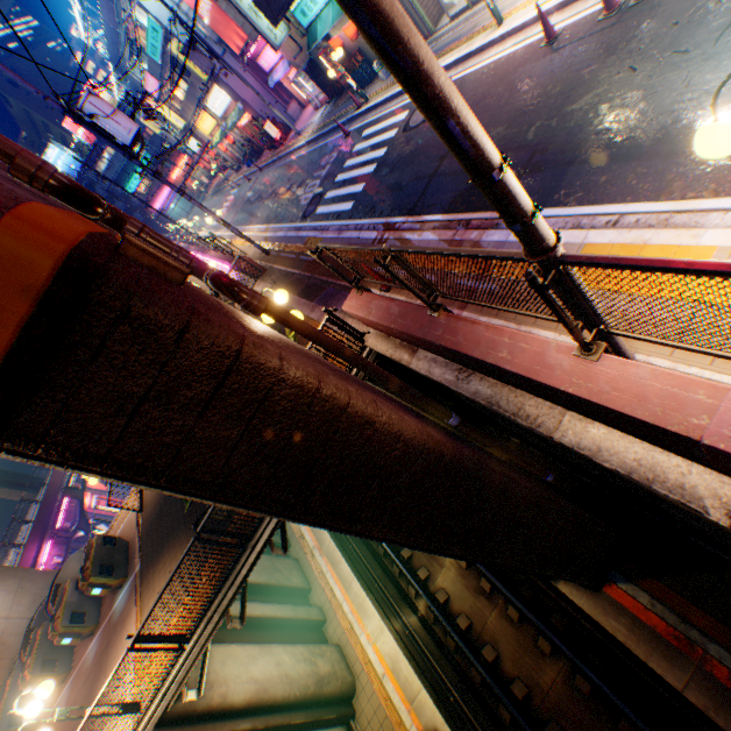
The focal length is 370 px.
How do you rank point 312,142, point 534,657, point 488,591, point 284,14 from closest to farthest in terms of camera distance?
point 534,657 → point 488,591 → point 284,14 → point 312,142

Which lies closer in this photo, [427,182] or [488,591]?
[427,182]

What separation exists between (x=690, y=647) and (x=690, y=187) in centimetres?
819

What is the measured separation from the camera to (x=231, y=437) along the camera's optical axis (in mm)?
3093

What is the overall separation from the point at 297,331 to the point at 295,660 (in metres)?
11.2

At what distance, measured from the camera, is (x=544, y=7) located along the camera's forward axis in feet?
29.7

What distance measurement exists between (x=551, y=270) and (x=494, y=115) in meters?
8.24

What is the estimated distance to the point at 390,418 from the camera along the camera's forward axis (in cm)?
400

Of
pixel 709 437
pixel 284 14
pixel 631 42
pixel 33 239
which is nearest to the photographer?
pixel 33 239

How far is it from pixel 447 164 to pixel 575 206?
4551 millimetres

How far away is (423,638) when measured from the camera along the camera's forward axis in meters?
11.7

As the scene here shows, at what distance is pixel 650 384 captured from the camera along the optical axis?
122 inches

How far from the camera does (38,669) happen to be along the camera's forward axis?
452 inches

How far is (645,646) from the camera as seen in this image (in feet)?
24.4

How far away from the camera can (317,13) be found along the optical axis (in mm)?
15286

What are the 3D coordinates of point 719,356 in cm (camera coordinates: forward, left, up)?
(275, -263, 6)

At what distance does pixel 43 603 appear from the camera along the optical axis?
15266 millimetres

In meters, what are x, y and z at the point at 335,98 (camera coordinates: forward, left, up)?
(21.64, 1.71, 15.50)

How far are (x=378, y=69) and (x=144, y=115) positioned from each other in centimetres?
935

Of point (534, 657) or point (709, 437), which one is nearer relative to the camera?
point (709, 437)

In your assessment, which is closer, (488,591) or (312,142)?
(488,591)

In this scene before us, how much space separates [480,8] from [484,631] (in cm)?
1915

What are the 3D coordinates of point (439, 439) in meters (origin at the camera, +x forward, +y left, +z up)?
(4.58, -0.91, -0.91)
